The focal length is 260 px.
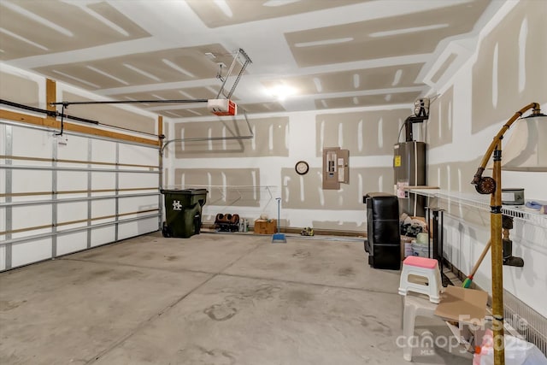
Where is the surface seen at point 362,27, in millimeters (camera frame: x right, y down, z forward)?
(941, -1630, 2697)

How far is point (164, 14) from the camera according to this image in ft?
8.26

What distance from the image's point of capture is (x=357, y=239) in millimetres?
5453

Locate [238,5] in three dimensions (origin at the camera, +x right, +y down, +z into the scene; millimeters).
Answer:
(-318, -1627, 2354)

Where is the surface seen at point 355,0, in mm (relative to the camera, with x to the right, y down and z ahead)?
(738, -1629, 2291)

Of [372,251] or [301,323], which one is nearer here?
[301,323]

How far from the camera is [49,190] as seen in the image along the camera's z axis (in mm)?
4168

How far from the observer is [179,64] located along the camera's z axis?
3.64 metres

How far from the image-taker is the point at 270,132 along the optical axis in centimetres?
633

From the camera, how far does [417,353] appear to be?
74.7 inches

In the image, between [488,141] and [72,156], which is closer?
[488,141]

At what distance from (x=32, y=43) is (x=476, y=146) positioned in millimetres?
5306

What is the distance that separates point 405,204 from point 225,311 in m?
3.65

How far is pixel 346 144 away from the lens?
19.2ft

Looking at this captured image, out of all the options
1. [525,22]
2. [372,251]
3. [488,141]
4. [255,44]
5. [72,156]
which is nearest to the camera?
[525,22]

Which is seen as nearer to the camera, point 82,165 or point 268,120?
point 82,165

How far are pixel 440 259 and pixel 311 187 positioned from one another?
10.1ft

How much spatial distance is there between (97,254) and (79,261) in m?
0.42

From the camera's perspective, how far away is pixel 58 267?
3781 mm

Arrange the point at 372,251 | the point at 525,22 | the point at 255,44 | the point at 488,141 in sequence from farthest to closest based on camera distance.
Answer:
the point at 372,251 > the point at 255,44 > the point at 488,141 > the point at 525,22

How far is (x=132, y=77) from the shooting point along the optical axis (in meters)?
4.11

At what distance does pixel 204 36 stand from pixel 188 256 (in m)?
3.32

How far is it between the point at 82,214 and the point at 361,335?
16.4 feet
